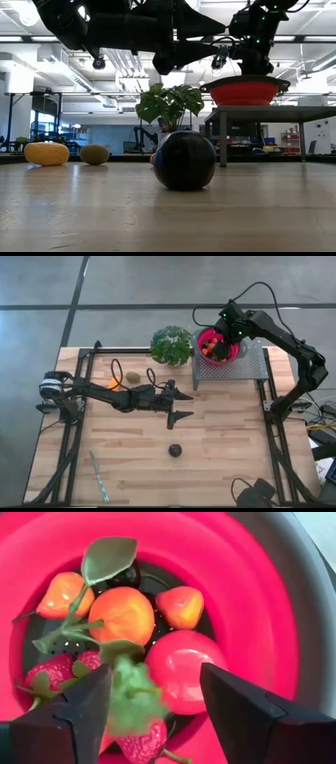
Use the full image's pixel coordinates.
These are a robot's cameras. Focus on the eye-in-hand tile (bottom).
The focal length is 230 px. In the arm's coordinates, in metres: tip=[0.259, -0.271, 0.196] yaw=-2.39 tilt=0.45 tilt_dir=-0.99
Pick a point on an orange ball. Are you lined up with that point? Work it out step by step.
Orange ball: at (124, 615)
Where the gripper would land: (152, 671)
Error right in the picture ≈ -0.018 m
Error up in the picture ≈ 0.033 m
Picture right, in the arm's axes = (cos(yaw), sin(yaw)) = (cos(-2.39), sin(-2.39)) = (-0.731, -0.683)
Picture up, in the arm's axes = (-sin(yaw), cos(yaw)) = (0.683, -0.731)
Move = error right × picture right + error up × picture up = -0.018 × (-0.731, -0.683) + 0.033 × (0.683, -0.731) = (0.036, -0.012) m
New position = tip + move = (0.259, -0.271) + (0.036, -0.012) = (0.295, -0.283) m
Distance to move = √(0.036² + (-0.012)²) = 0.038 m
Lined up (within 0.02 m)? 0.038 ≥ 0.02, so no
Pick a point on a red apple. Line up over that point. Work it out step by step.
Red apple: at (179, 667)
Where the gripper would land: (152, 671)
Error right in the picture ≈ 0.015 m
Error up in the picture ≈ 0.003 m
Picture right, in the arm's axes = (cos(yaw), sin(yaw)) = (cos(-2.39), sin(-2.39)) = (-0.731, -0.683)
Picture up, in the arm's axes = (-sin(yaw), cos(yaw)) = (0.683, -0.731)
Move = error right × picture right + error up × picture up = 0.015 × (-0.731, -0.683) + 0.003 × (0.683, -0.731) = (-0.009, -0.012) m
New position = tip + move = (0.259, -0.271) + (-0.009, -0.012) = (0.250, -0.283) m
Distance to move = √((-0.009)² + (-0.012)²) = 0.015 m
Lined up before the move (within 0.02 m)? 0.015 < 0.02, so yes
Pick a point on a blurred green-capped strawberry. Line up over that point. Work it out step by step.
Blurred green-capped strawberry: at (140, 721)
Where the gripper would land: (152, 671)
Error right in the picture ≈ -0.008 m
Error up in the picture ≈ -0.028 m
Picture right, in the arm's axes = (cos(yaw), sin(yaw)) = (cos(-2.39), sin(-2.39)) = (-0.731, -0.683)
Picture up, in the arm's axes = (-sin(yaw), cos(yaw)) = (0.683, -0.731)
Move = error right × picture right + error up × picture up = -0.008 × (-0.731, -0.683) + (-0.028) × (0.683, -0.731) = (-0.013, 0.026) m
New position = tip + move = (0.259, -0.271) + (-0.013, 0.026) = (0.246, -0.245) m
Distance to move = √((-0.013)² + 0.026²) = 0.029 m
Lined up before the move (within 0.02 m)? 0.029 ≥ 0.02, so no
